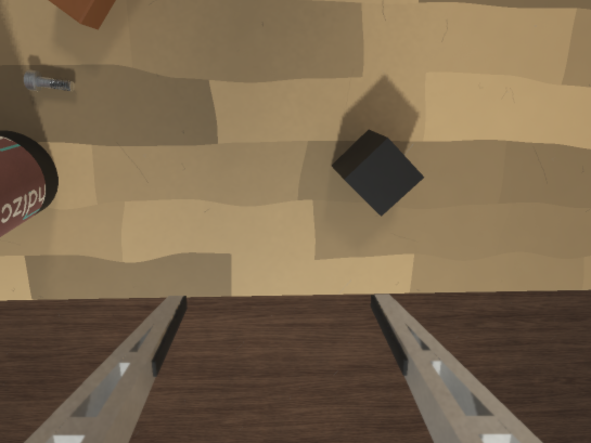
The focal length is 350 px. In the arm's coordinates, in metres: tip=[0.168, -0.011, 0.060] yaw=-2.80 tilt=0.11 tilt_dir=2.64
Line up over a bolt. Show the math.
Bolt: at (41, 81)
Where the gripper would land: (262, 177)
Gap right in the picture ≈ -0.124 m
Gap up in the picture ≈ 0.063 m
Picture right, in the arm's axes = (cos(yaw), sin(yaw)) = (cos(-2.80), sin(-2.80)) = (-0.942, -0.335)
Picture up, in the arm's axes = (-sin(yaw), cos(yaw)) = (0.335, -0.942)
Move = gap right × picture right + gap up × picture up = -0.124 × (-0.942, -0.335) + 0.063 × (0.335, -0.942) = (0.138, -0.018) m
Target = tip + move = (0.168, -0.011) + (0.138, -0.018) = (0.306, -0.029) m
Length of the move = √(0.138² + (-0.018)²) = 0.139 m
Lined up before the move (within 0.02 m)? 0.139 ≥ 0.02, so no
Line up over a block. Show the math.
Block: at (377, 171)
Where the gripper would land: (262, 177)
Gap right in the picture ≈ 0.066 m
Gap up in the picture ≈ 0.010 m
Picture right, in the arm's axes = (cos(yaw), sin(yaw)) = (cos(-2.80), sin(-2.80)) = (-0.942, -0.335)
Picture up, in the arm's axes = (-sin(yaw), cos(yaw)) = (0.335, -0.942)
Move = gap right × picture right + gap up × picture up = 0.066 × (-0.942, -0.335) + 0.010 × (0.335, -0.942) = (-0.059, -0.032) m
Target = tip + move = (0.168, -0.011) + (-0.059, -0.032) = (0.109, -0.043) m
Length of the move = √((-0.059)² + (-0.032)²) = 0.067 m
Lined up before the move (within 0.02 m)? 0.067 ≥ 0.02, so no
